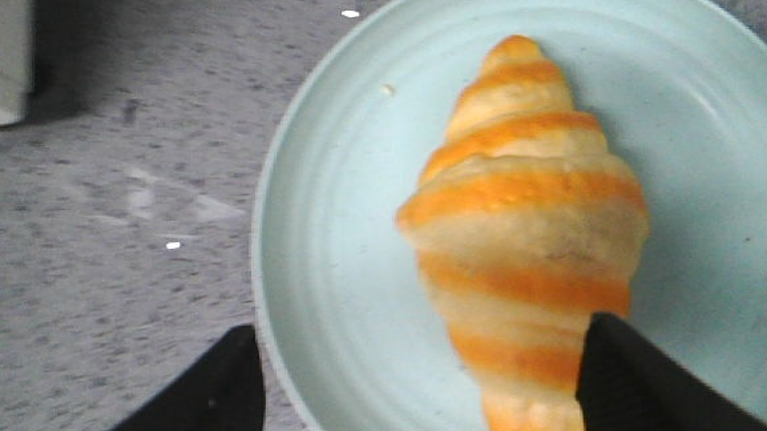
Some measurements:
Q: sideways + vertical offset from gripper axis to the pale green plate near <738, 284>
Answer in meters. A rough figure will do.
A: 0.11 m to the right, 0.04 m down
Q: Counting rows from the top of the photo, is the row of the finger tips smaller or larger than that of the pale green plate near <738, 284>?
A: larger
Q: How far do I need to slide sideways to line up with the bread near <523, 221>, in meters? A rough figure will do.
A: 0.03 m to the right
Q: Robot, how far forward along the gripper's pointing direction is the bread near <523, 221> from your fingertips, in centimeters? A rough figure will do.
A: 9 cm
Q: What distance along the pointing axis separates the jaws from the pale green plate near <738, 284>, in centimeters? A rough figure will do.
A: 11 cm
